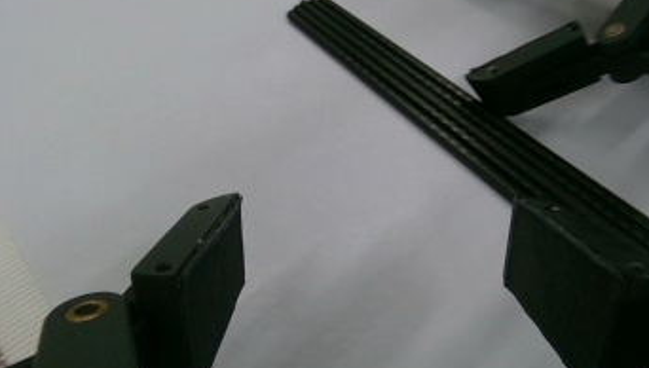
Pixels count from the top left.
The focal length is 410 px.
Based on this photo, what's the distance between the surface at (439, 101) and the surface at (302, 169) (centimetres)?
6.1 cm.
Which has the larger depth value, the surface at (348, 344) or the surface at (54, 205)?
The surface at (54, 205).
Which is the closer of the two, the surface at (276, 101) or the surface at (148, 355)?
The surface at (148, 355).
